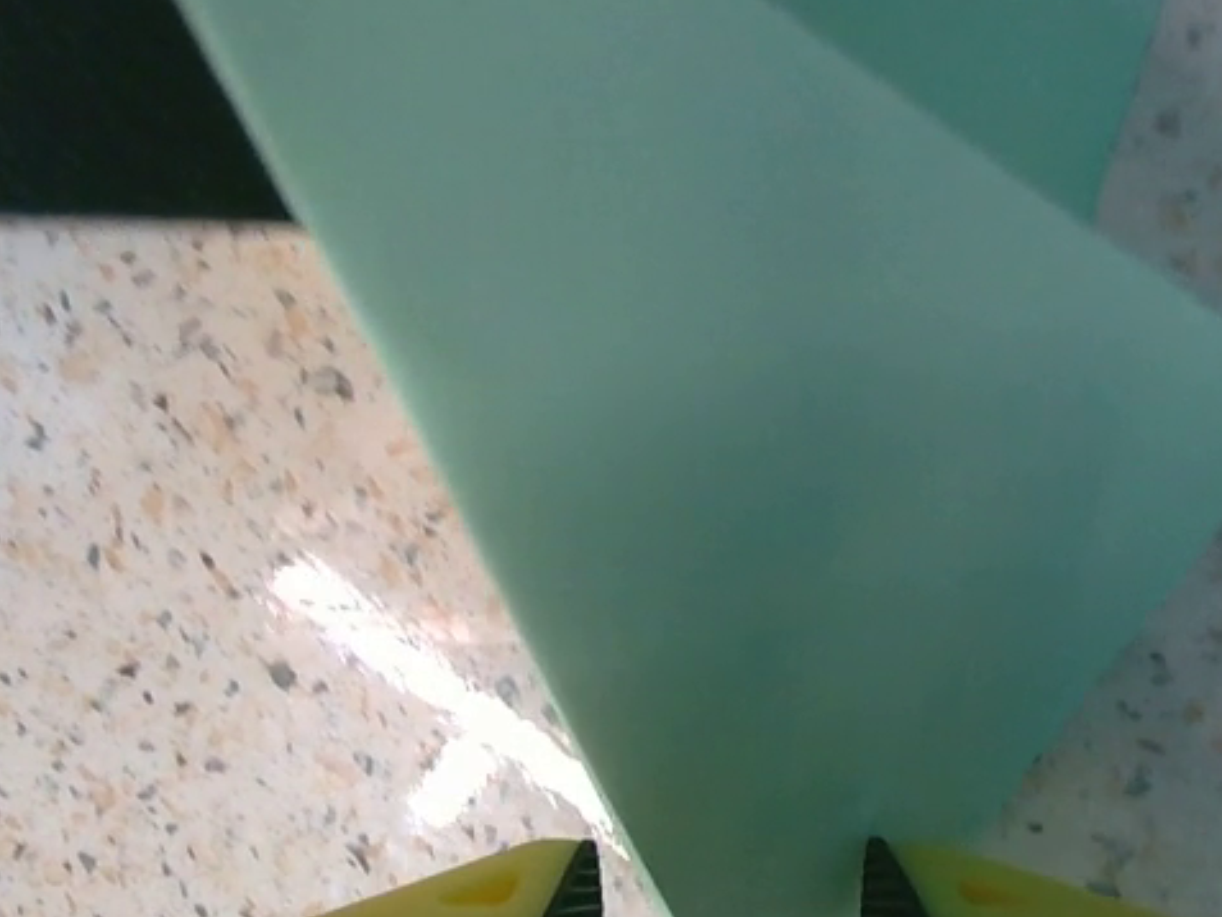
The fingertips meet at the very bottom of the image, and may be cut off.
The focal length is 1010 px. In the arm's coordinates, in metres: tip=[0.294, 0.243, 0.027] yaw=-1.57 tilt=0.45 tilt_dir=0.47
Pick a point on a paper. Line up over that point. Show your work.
Paper: pixel (792, 457)
Going straight down, the gripper lands at: (760, 836)
Gap right in the picture ≈ 0.005 m
Gap up in the picture ≈ 0.040 m
Picture right, in the arm's axes = (cos(yaw), sin(yaw)) = (cos(-1.57), sin(-1.57)) = (0.001, -1.000)
Picture up, in the arm's axes = (-sin(yaw), cos(yaw)) = (1.000, 0.001)
Move = gap right × picture right + gap up × picture up = 0.005 × (0.001, -1.000) + 0.040 × (1.000, 0.001) = (0.040, -0.005) m
Target = tip + move = (0.294, 0.243) + (0.040, -0.005) = (0.334, 0.238) m
Distance to move = √(0.040² + (-0.005)²) = 0.040 m
Lined up to begin with (within 0.02 m)? 0.040 ≥ 0.02, so no
